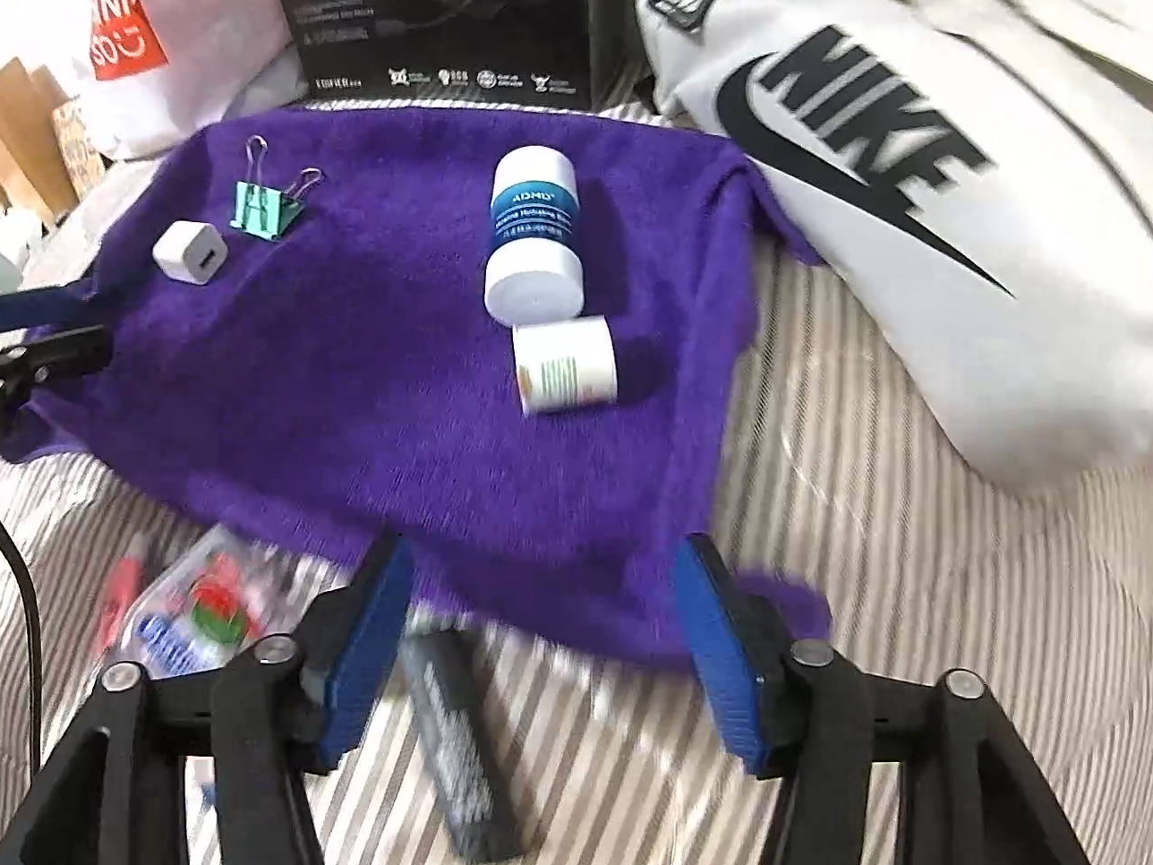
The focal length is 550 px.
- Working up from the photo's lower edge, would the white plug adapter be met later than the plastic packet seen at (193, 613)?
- Yes
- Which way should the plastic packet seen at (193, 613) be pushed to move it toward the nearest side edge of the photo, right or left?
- Left
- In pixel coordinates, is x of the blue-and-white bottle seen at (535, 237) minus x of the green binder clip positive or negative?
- Positive
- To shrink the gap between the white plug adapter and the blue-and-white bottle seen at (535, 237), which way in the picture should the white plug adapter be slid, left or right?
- Right
